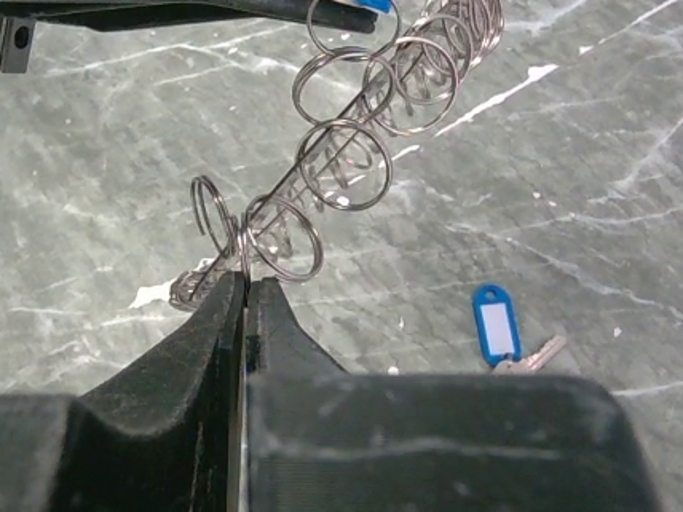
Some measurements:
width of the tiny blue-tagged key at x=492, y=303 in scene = 2.3 cm
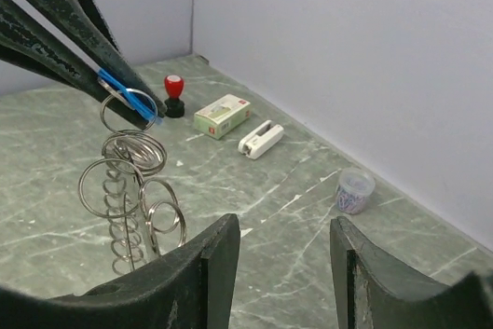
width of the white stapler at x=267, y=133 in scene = 4.3 cm
